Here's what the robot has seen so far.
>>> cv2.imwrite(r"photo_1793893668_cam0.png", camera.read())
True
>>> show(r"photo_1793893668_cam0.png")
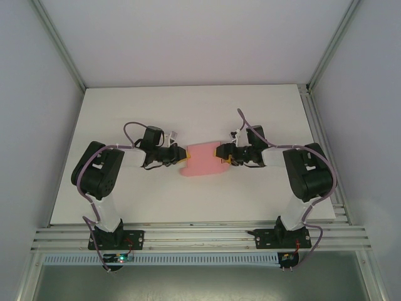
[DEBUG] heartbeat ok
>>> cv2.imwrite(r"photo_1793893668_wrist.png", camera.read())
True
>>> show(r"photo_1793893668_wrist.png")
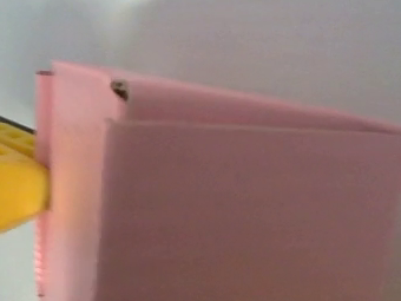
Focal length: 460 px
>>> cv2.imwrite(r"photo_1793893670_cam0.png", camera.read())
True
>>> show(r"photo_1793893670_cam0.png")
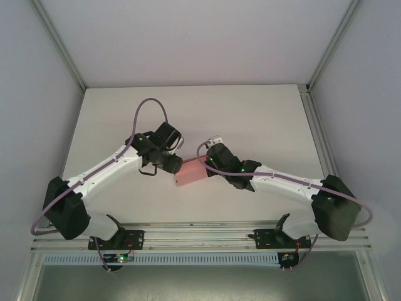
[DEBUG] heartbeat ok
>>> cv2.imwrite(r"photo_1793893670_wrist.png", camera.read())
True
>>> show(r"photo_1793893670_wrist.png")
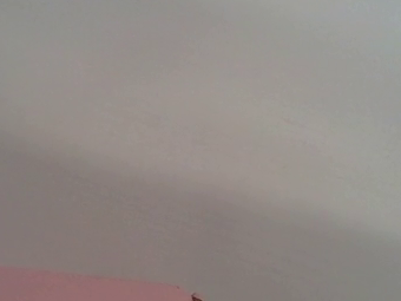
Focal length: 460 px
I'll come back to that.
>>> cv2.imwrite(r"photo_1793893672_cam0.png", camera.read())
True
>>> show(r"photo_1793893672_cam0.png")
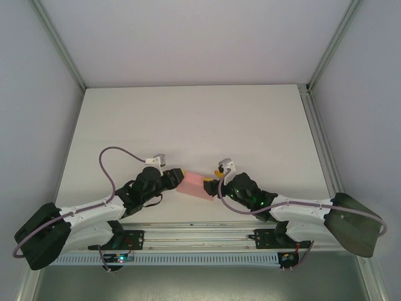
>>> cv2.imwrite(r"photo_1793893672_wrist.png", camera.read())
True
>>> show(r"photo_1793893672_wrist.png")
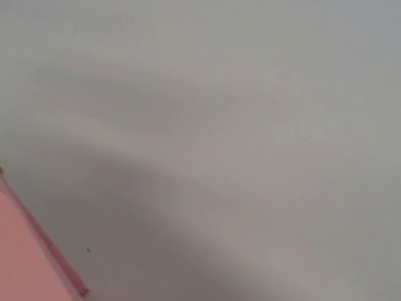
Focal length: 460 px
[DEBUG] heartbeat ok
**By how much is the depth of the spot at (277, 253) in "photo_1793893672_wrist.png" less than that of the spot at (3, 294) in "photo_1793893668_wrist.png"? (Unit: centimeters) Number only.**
23

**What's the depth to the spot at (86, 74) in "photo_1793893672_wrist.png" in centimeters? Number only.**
37

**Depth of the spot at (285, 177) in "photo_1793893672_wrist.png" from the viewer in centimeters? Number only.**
24

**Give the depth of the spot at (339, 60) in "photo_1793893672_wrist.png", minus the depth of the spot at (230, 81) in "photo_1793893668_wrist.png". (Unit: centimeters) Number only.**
15

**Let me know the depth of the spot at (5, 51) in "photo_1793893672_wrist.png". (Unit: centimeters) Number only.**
45

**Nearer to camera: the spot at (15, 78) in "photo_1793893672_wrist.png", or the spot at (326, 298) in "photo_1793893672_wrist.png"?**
spot at (326, 298) in "photo_1793893672_wrist.png"

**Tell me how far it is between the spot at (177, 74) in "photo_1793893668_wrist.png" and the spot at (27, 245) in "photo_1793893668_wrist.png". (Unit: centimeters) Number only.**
24

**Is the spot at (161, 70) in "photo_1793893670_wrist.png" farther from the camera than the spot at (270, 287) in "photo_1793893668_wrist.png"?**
Yes.

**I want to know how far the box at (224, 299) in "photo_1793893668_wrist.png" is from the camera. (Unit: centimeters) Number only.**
6

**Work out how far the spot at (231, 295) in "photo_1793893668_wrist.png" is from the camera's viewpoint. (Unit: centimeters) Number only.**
6

